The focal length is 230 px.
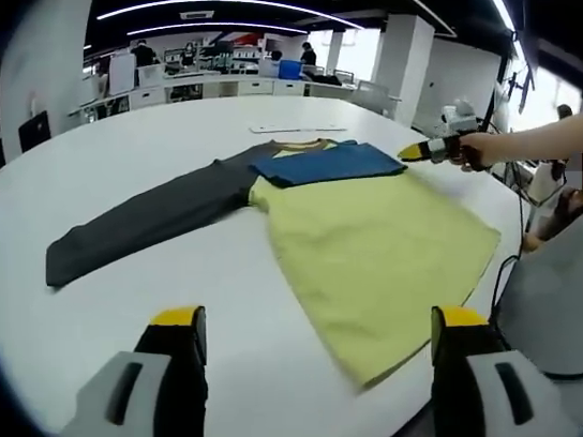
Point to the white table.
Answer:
(59, 327)

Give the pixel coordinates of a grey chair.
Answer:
[563, 295]

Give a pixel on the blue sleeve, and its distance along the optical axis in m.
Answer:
(327, 164), 0.387 m

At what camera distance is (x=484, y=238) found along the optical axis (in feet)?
0.890

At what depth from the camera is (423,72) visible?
10.436ft

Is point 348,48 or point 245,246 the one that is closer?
point 245,246

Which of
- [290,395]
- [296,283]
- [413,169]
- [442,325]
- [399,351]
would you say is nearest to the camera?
[442,325]

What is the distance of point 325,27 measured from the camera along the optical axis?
4886mm

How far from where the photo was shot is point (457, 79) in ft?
9.921

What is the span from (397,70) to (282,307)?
4612 millimetres

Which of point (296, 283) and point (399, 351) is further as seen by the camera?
point (296, 283)

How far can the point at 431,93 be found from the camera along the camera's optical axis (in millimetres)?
3659

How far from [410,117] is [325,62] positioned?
332.6cm

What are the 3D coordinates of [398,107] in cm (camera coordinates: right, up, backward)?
(195.0, 208.9, -351.7)

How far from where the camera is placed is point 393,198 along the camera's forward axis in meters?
0.333

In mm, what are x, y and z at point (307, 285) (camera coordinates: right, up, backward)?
(13, -61, -199)

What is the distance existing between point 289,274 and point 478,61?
529.3 centimetres

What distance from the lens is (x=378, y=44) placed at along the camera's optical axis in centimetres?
392.8

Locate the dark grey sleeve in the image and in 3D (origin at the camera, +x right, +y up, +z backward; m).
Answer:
(144,220), at (-0.179, -0.003, -0.230)

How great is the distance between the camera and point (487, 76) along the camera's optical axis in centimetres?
242.8

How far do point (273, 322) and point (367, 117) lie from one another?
900 mm
